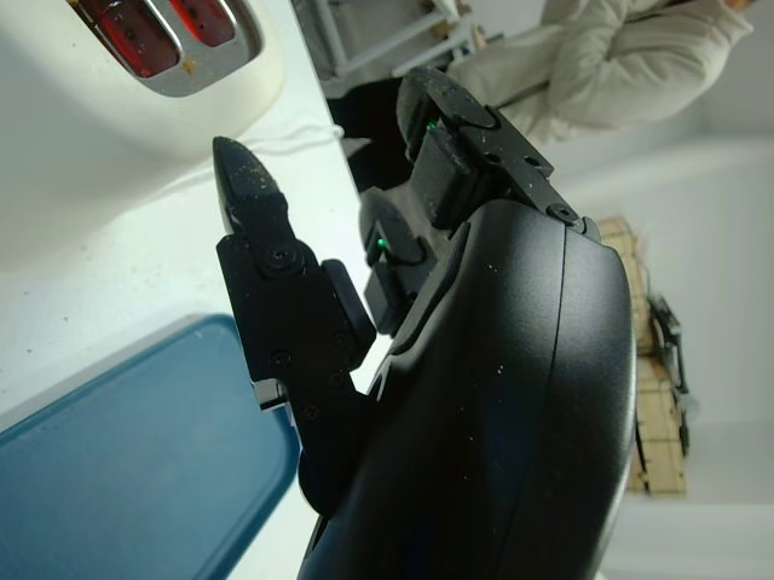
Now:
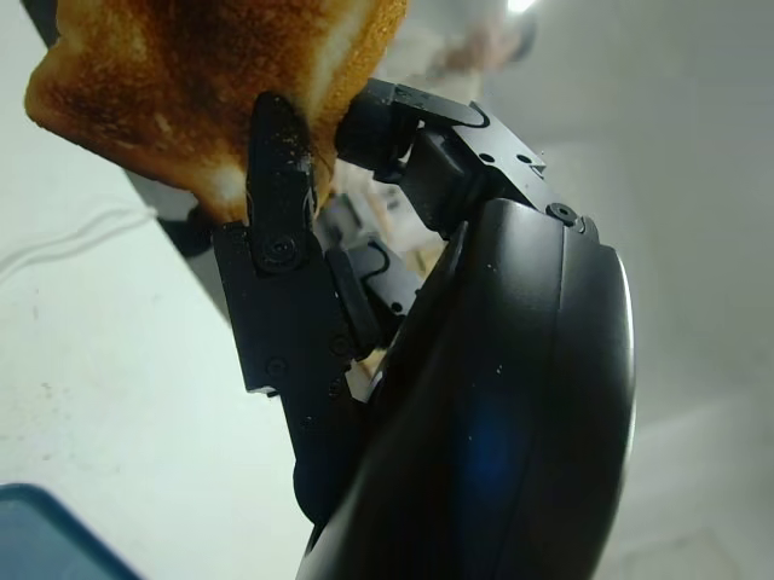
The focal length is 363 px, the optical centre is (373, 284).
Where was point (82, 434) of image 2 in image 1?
hidden
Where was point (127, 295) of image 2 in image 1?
[313, 200]
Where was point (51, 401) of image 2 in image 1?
hidden
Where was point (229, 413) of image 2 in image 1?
hidden
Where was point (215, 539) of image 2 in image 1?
hidden
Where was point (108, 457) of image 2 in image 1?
hidden
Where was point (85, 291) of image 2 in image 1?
[286, 187]
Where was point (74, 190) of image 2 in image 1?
[288, 100]
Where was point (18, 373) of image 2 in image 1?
hidden
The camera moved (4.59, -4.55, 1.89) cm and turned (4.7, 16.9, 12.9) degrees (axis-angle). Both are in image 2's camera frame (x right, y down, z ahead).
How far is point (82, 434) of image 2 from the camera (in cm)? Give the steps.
In image 1: hidden, so can't triangulate
Depth by eye ≈ 28.9 cm
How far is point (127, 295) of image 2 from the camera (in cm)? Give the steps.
In image 1: (313, 200)
Lens distortion: small
Corrected for the turn = (313, 200) rotated by (-4.7, -16.9, -12.9) degrees = (180, 253)
Shift in x = 180 − 127 = 53 px
Pixels from centre = 180 − 373 = -193 px
Depth = (focal length × move right − pixels from centre × move ahead) / shift = (363 × 4.59 − (-193) × 1.89) / 53 = (1666.17 − (-364.77)) / 53 = 2030.94 / 53 = 38.3 cm
